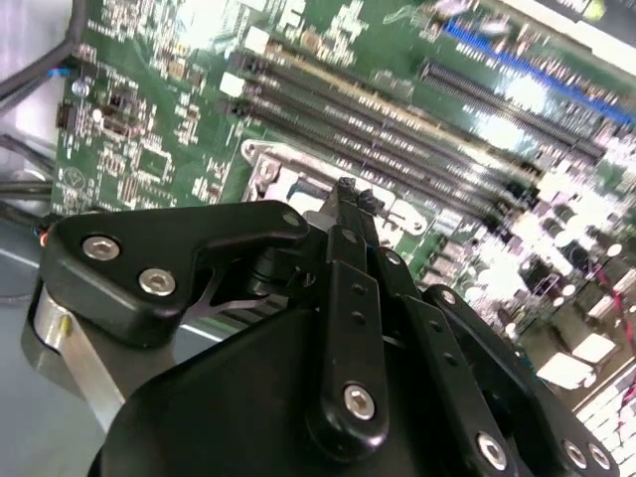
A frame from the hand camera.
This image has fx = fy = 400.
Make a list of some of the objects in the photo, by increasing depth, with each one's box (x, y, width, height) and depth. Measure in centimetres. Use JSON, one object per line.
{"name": "black cable", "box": [0, 0, 87, 101], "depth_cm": 16.9}
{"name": "green motherboard", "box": [53, 0, 583, 288], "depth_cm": 17.9}
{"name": "red wire", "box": [595, 267, 41, 179], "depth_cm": 19.3}
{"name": "black cable", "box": [0, 133, 55, 43], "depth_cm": 22.8}
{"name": "black cable", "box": [0, 181, 53, 13], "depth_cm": 22.9}
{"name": "black cable", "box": [0, 191, 51, 11], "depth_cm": 23.2}

